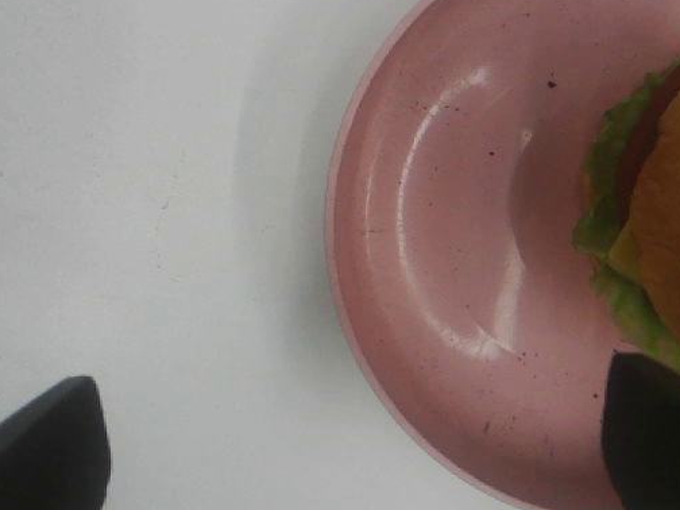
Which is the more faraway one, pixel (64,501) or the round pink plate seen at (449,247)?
round pink plate seen at (449,247)

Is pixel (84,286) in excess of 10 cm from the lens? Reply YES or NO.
YES

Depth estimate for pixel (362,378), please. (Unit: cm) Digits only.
25.2

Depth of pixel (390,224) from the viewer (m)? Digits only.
0.227

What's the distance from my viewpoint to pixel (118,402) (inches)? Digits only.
9.6

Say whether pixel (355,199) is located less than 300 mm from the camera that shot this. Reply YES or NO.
YES

